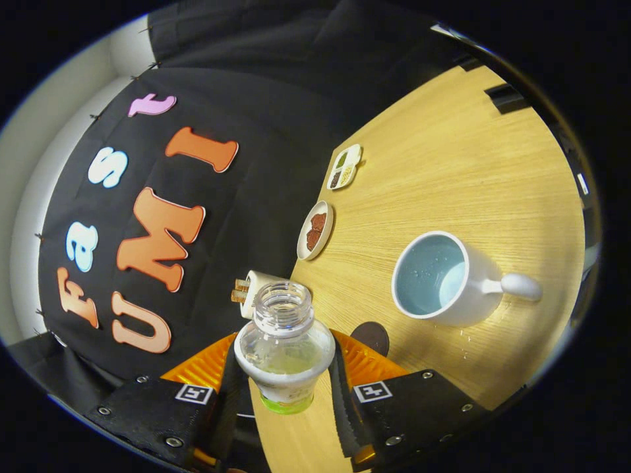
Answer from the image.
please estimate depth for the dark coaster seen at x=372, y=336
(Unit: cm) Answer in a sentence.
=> The dark coaster seen at x=372, y=336 has a depth from the camera of 31.3 cm.
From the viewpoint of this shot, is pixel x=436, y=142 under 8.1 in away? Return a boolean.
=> false
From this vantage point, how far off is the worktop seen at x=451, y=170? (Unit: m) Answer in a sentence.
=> The depth of the worktop seen at x=451, y=170 is 0.303 m.
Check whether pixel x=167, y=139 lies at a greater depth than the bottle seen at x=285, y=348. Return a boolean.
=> true
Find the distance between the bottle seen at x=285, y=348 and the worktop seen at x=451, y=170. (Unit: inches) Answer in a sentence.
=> The distance separating the bottle seen at x=285, y=348 and the worktop seen at x=451, y=170 is roughly 15.0 in.
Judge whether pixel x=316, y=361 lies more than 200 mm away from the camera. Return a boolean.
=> false
